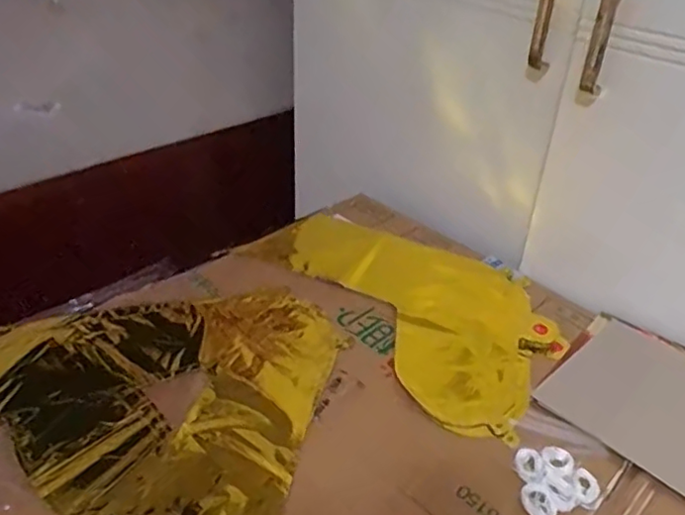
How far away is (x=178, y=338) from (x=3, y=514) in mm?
206

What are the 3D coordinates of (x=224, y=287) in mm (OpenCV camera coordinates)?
(-130, 33, 678)

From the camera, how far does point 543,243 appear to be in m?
0.707

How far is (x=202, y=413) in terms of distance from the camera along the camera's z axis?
0.531m

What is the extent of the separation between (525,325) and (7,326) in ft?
1.735

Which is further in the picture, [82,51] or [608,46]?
[82,51]

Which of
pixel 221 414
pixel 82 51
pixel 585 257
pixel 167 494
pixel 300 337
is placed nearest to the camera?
pixel 167 494

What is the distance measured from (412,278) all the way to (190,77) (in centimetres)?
65.9

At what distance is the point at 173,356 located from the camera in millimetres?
585

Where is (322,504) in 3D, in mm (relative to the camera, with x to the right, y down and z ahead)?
(-15, 186, 465)

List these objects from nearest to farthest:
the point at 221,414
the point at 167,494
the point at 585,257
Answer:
1. the point at 167,494
2. the point at 221,414
3. the point at 585,257

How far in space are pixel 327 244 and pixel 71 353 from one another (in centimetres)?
31.1

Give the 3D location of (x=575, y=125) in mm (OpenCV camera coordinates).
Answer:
(236, -134, 625)

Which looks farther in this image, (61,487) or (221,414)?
(221,414)

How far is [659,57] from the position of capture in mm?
579

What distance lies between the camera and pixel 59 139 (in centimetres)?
96.6

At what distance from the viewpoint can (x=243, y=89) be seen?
125.2 cm

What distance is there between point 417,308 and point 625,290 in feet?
0.776

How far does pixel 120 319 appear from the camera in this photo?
0.632 metres

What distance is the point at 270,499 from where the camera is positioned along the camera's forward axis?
18.38 inches

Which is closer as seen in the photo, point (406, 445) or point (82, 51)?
point (406, 445)

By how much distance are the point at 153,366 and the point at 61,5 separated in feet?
1.699

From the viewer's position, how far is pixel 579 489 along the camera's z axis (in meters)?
0.477
